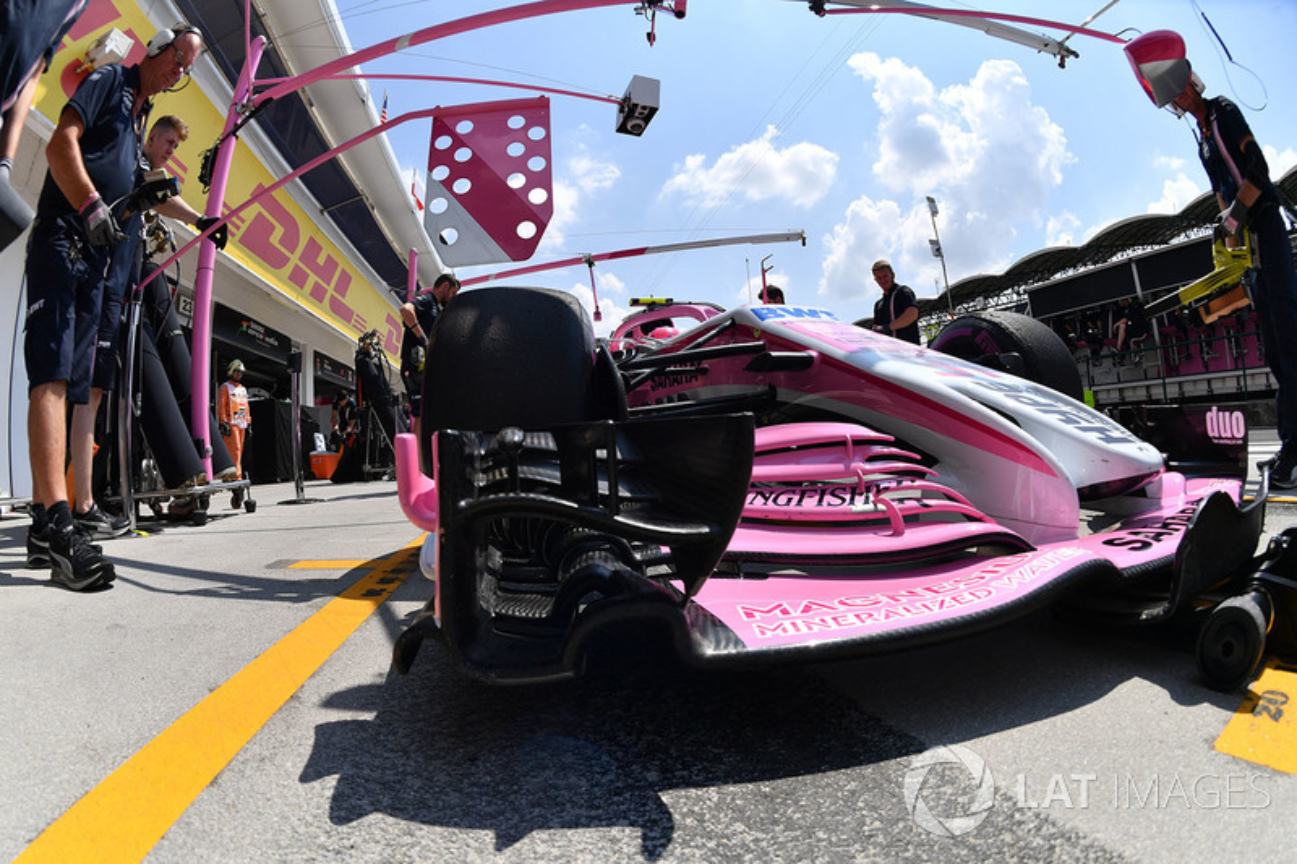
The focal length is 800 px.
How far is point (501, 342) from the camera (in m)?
1.715
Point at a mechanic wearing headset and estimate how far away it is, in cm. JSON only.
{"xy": [78, 278], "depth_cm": 249.5}
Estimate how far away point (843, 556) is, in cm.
156.8
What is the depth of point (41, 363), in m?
2.401
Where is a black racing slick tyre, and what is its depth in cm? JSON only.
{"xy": [516, 363], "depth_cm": 171.5}
